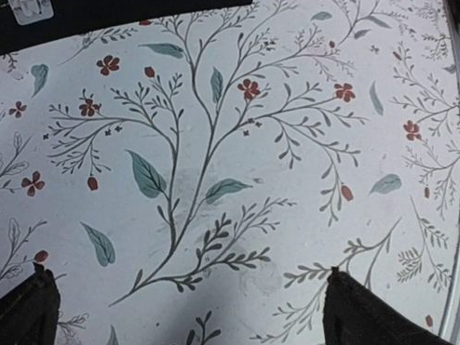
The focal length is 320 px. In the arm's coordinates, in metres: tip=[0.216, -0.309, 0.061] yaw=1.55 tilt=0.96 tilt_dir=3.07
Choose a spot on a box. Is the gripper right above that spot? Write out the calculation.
Box: pixel (33, 7)
Where the gripper would land: (181, 294)
Error right in the picture: about -0.101 m
Error up in the picture: about 0.160 m
Picture right, in the arm's axes = (cos(yaw), sin(yaw)) = (cos(1.55), sin(1.55)) = (0.021, 1.000)
Picture up, in the arm's axes = (-sin(yaw), cos(yaw)) = (-1.000, 0.021)
Move = error right * picture right + error up * picture up = -0.101 * (0.021, 1.000) + 0.160 * (-1.000, 0.021) = (-0.162, -0.098) m
Goal = tip + move = (0.216, -0.309) + (-0.162, -0.098) = (0.054, -0.407) m
Length of the move = sqrt((-0.162)^2 + (-0.098)^2) = 0.189 m
Lined up (within 0.02 m)? 0.189 >= 0.02, so no
